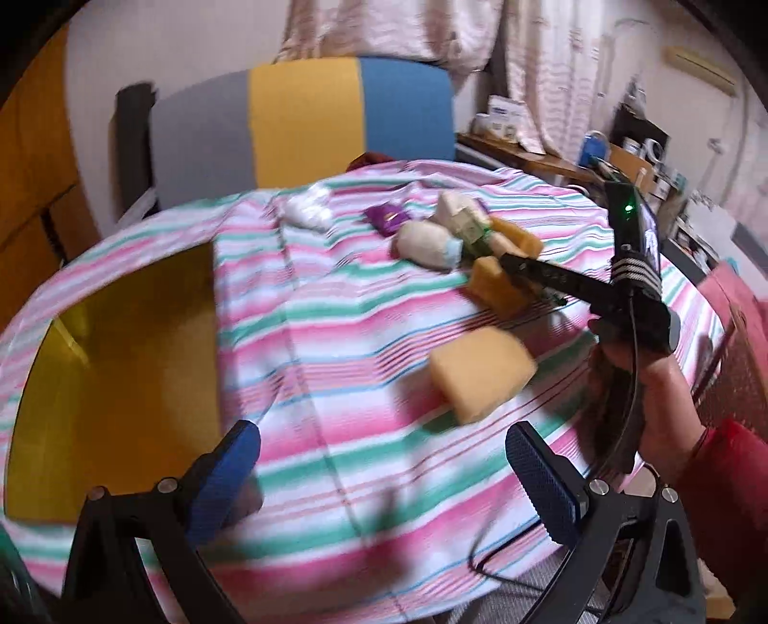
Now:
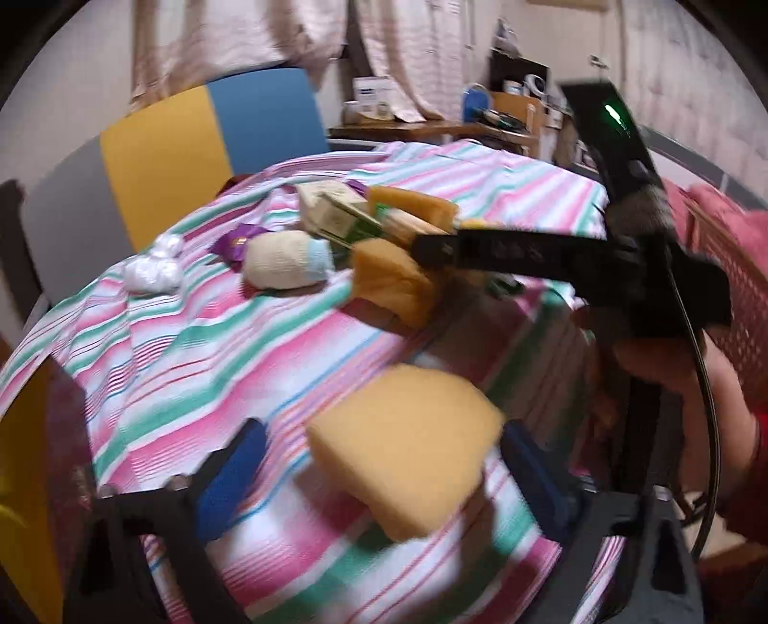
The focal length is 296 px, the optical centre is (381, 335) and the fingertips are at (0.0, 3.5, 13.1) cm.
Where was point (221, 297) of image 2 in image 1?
[372, 251]
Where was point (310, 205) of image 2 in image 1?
[454, 213]
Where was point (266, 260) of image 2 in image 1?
[417, 240]
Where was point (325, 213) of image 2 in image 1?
[466, 223]
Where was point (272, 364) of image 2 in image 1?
[409, 306]
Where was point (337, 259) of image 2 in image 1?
[462, 257]
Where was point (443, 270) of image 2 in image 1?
[528, 288]
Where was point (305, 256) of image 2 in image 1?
[445, 247]
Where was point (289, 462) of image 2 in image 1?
[409, 364]
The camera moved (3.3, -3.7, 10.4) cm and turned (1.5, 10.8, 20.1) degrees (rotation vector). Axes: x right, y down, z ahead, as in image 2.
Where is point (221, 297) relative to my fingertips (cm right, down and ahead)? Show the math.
Match in image 1: (372, 251)
Lens distortion: too large to triangulate
Depth by eye ≈ 22.5 cm
Right of the camera ≈ -13.7 cm
Down from the camera ≈ -3.3 cm
Offset = (right, down, depth) - fingertips = (-13.7, -3.3, 22.5) - (0.0, 3.5, 13.1) = (-13.7, -6.8, 9.4) cm
Is that point where the fingertips would close? no
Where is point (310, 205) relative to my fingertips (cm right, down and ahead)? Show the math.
Match in image 1: (454, 213)
Lens distortion: too large to triangulate
Depth by eye ≈ 24.7 cm
Right of the camera ≈ -6.5 cm
Down from the camera ≈ -12.0 cm
Offset = (right, down, depth) - fingertips = (-6.5, -12.0, 24.7) - (0.0, 3.5, 13.1) = (-6.5, -15.5, 11.6) cm
Is that point where the fingertips would close? no
